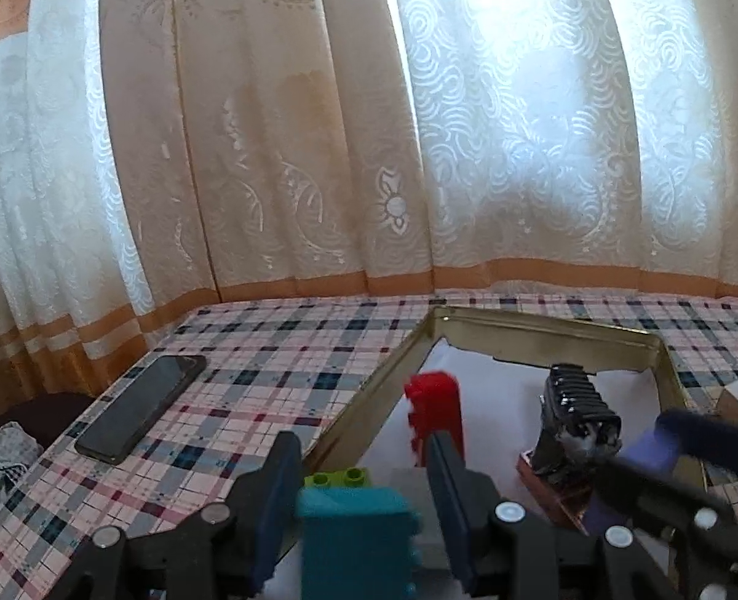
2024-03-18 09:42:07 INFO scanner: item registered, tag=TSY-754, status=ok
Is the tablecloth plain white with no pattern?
No, it has a plaid pattern.
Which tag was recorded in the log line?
TSY-754
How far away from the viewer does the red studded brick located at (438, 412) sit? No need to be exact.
It's roughly 7 inches from the lens.
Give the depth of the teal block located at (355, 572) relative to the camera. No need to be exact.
Around 3 inches.
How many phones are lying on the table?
There is one phone on the table.
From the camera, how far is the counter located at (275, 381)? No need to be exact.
I'd estimate 13 inches.
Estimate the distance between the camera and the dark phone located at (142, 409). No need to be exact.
Roughly 11 inches.
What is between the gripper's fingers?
A teal toy brick is between the gripper's fingers.
